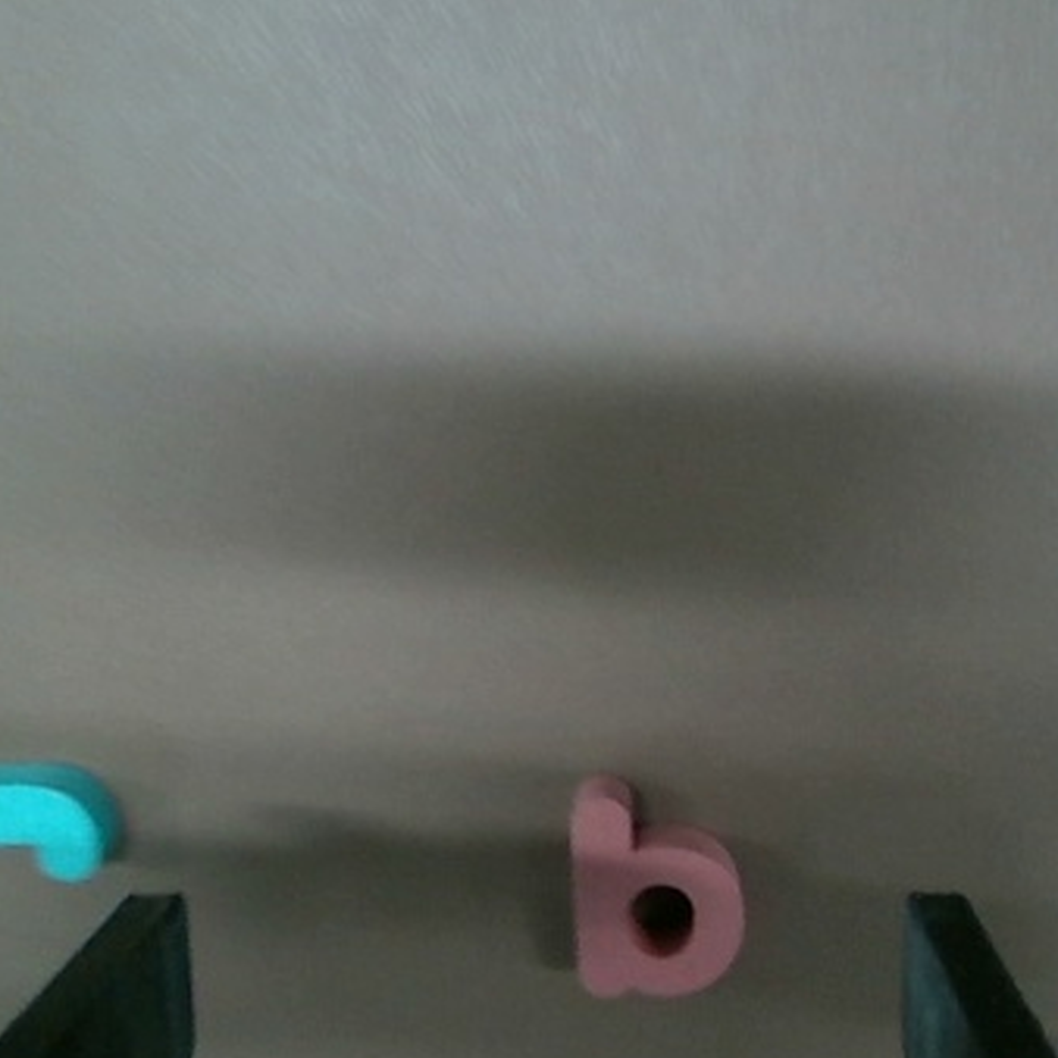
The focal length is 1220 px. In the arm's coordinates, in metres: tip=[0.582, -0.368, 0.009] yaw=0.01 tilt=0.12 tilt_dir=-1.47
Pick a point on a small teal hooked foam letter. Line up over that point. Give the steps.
Small teal hooked foam letter: pixel (48, 809)
Spot straight below the gripper: (557, 839)
Error right in the image ≈ -0.074 m
Error up in the image ≈ 0.011 m
Image right, in the arm's axes = (cos(yaw), sin(yaw)) = (cos(0.01), sin(0.01)) = (1.000, 0.010)
Image up, in the arm's axes = (-sin(yaw), cos(yaw)) = (-0.010, 1.000)
Move = error right × image right + error up × image up = -0.074 × (1.000, 0.010) + 0.011 × (-0.010, 1.000) = (-0.074, 0.010) m
Target = tip + move = (0.582, -0.368) + (-0.074, 0.010) = (0.508, -0.358) m
Length of the move = √((-0.074)² + 0.010²) = 0.075 m
Already lined up (within 0.02 m)? 0.075 ≥ 0.02, so no
